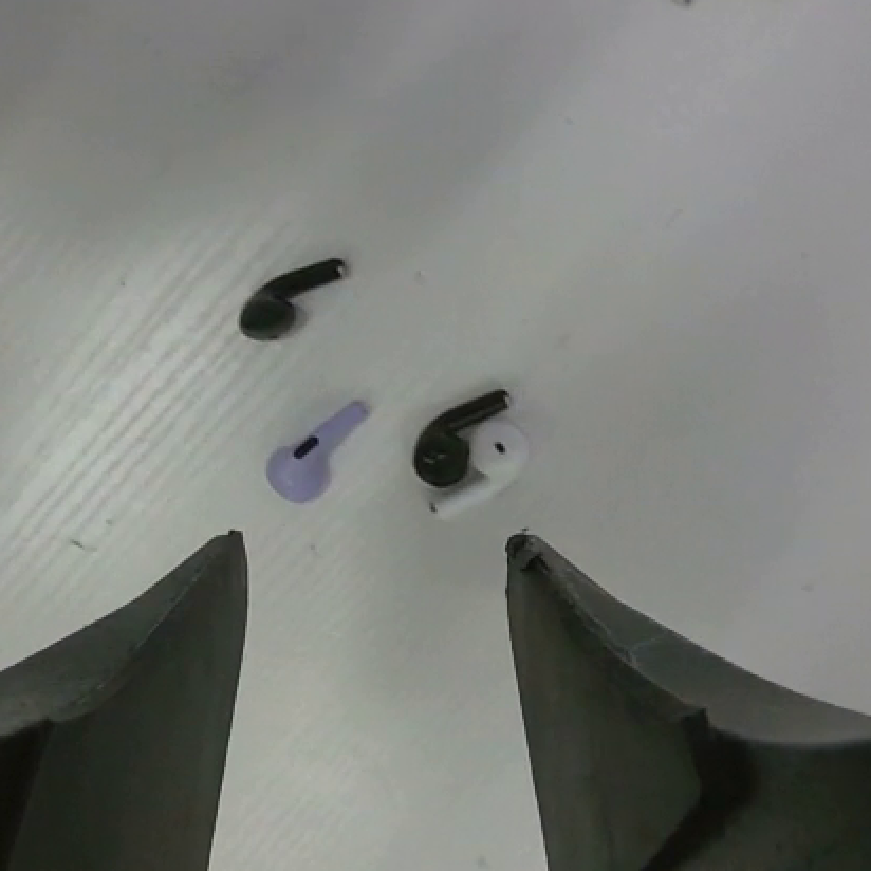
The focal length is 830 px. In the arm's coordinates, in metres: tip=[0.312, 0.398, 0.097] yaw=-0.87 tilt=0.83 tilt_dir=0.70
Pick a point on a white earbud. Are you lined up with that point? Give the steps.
White earbud: pixel (497, 442)
Going straight down, the gripper lands at: (378, 501)
Gap right in the image: about 0.032 m
Gap up in the image: about 0.016 m
Image right, in the arm's axes = (cos(yaw), sin(yaw)) = (cos(-0.87), sin(-0.87)) = (0.645, -0.764)
Image up, in the arm's axes = (-sin(yaw), cos(yaw)) = (0.764, 0.645)
Move = gap right * image right + gap up * image up = 0.032 * (0.645, -0.764) + 0.016 * (0.764, 0.645) = (0.033, -0.014) m
New position = tip + move = (0.312, 0.398) + (0.033, -0.014) = (0.345, 0.384) m
Length of the move = sqrt(0.033^2 + (-0.014)^2) = 0.036 m
Lined up (within 0.02 m)? 0.036 >= 0.02, so no
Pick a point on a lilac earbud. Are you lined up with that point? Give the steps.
Lilac earbud: pixel (299, 470)
Going straight down, the gripper lands at: (378, 501)
Gap right in the image: about -0.021 m
Gap up in the image: about 0.009 m
Image right, in the arm's axes = (cos(yaw), sin(yaw)) = (cos(-0.87), sin(-0.87)) = (0.645, -0.764)
Image up, in the arm's axes = (-sin(yaw), cos(yaw)) = (0.764, 0.645)
Move = gap right * image right + gap up * image up = -0.021 * (0.645, -0.764) + 0.009 * (0.764, 0.645) = (-0.007, 0.022) m
New position = tip + move = (0.312, 0.398) + (-0.007, 0.022) = (0.305, 0.420) m
Length of the move = sqrt((-0.007)^2 + 0.022^2) = 0.023 m
Lined up (within 0.02 m)? 0.023 >= 0.02, so no
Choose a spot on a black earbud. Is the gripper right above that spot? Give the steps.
Black earbud: pixel (267, 316)
Going straight down, the gripper lands at: (378, 501)
Gap right in the image: about -0.030 m
Gap up in the image: about 0.050 m
Image right, in the arm's axes = (cos(yaw), sin(yaw)) = (cos(-0.87), sin(-0.87)) = (0.645, -0.764)
Image up, in the arm's axes = (-sin(yaw), cos(yaw)) = (0.764, 0.645)
Move = gap right * image right + gap up * image up = -0.030 * (0.645, -0.764) + 0.050 * (0.764, 0.645) = (0.019, 0.055) m
New position = tip + move = (0.312, 0.398) + (0.019, 0.055) = (0.331, 0.453) m
Length of the move = sqrt(0.019^2 + 0.055^2) = 0.058 m
Lined up (within 0.02 m)? 0.058 >= 0.02, so no
